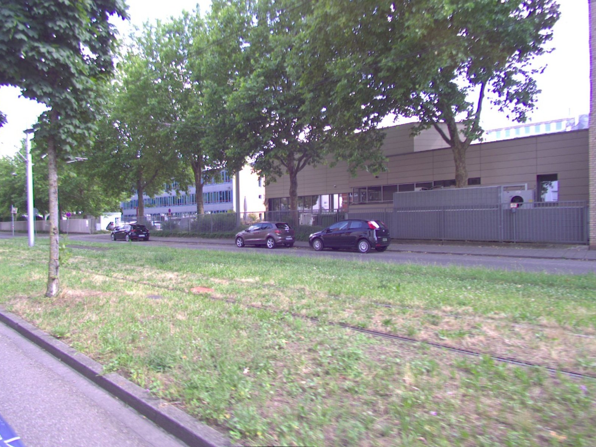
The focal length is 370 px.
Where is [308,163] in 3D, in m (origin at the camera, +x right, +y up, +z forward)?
(0.80, 4.42, 28.27)

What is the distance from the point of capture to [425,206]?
1921 cm

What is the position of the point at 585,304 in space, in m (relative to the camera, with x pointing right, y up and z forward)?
(4.39, -1.20, 5.96)

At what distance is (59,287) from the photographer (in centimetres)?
770

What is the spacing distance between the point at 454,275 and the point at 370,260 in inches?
192

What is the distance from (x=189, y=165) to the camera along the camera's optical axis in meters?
36.1

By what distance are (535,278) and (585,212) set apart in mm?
9610

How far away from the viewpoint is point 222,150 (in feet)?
85.1

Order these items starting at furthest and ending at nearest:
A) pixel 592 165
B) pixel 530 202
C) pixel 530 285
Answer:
pixel 530 202
pixel 592 165
pixel 530 285

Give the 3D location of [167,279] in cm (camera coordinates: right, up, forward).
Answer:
(-324, -135, 907)

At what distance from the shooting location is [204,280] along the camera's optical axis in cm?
902

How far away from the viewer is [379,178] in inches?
951

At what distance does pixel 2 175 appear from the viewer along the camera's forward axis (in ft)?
170

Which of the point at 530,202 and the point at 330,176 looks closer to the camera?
the point at 530,202

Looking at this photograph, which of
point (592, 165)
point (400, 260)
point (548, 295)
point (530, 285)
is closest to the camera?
point (548, 295)

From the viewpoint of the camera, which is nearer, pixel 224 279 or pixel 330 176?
pixel 224 279

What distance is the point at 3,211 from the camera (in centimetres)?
6251

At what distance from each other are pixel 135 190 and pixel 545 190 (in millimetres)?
41227

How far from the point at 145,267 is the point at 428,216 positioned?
1387cm

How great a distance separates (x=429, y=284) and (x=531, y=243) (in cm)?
1115

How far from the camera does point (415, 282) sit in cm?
834

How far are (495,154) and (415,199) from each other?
190 inches

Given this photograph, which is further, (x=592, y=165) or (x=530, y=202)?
(x=530, y=202)
